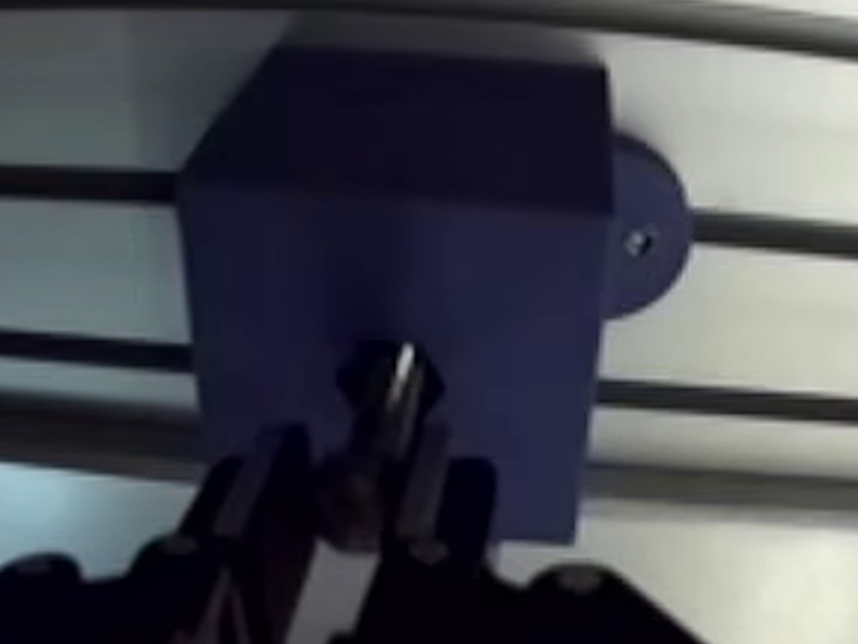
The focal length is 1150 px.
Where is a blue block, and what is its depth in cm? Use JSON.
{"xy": [397, 174], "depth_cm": 19.3}
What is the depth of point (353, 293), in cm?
19.5
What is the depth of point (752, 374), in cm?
28.8
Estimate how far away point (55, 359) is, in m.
0.290
